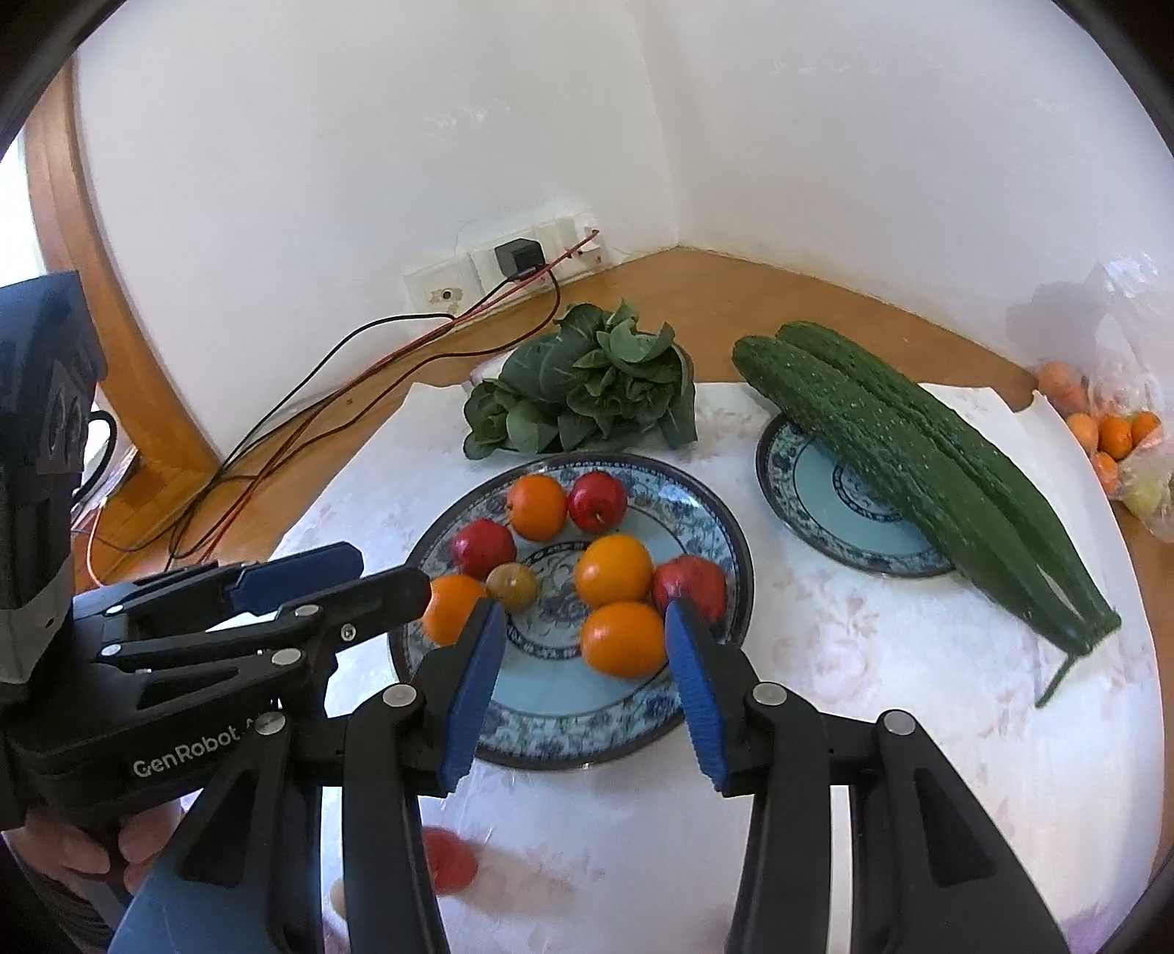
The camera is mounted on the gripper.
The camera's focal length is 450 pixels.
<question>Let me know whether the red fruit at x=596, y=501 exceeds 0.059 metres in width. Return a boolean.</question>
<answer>false</answer>
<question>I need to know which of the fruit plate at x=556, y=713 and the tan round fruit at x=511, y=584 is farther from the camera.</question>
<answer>the tan round fruit</answer>
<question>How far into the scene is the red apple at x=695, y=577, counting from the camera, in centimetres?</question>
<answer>17.2 centimetres</answer>
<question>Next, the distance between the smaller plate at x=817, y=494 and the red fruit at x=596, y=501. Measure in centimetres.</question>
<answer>12.0 centimetres</answer>
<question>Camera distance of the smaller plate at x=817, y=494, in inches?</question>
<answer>8.8 inches</answer>
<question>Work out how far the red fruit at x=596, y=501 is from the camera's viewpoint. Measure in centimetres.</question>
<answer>22.1 centimetres</answer>
